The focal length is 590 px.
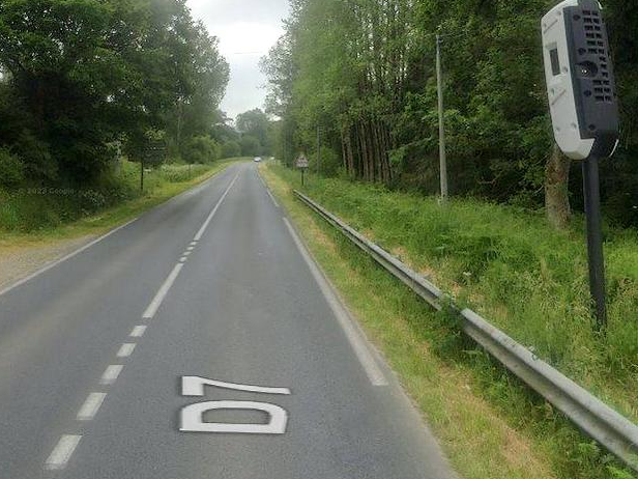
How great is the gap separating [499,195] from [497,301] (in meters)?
17.2

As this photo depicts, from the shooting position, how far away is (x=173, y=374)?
629 cm

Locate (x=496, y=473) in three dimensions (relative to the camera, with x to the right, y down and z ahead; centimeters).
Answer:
(122, 159, 425)

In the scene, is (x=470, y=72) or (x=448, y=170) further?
(x=448, y=170)

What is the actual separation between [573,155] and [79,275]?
10165 millimetres

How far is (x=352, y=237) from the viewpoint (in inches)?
594

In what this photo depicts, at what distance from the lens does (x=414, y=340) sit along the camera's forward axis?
24.5 ft

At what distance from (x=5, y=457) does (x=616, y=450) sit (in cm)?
414

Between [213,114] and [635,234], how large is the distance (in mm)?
55400

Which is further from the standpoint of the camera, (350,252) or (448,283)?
(350,252)

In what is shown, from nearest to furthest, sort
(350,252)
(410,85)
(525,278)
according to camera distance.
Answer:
(525,278) → (350,252) → (410,85)

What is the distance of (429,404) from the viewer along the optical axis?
546 cm

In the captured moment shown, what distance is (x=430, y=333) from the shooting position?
24.6 feet

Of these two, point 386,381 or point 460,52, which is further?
point 460,52

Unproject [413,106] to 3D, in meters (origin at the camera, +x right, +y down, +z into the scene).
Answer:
(4.05, -5.76, 24.94)

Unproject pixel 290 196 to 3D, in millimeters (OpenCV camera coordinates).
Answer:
(-1824, -2848, 37495)

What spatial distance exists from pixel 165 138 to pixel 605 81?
39102 mm

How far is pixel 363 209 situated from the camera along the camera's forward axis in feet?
65.3

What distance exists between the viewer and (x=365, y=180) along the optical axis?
36.2 metres

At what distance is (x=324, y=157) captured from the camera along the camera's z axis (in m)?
53.3

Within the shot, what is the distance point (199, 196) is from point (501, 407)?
114ft

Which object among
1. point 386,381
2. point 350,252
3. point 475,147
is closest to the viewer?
point 386,381

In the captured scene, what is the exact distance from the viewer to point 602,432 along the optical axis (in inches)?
157
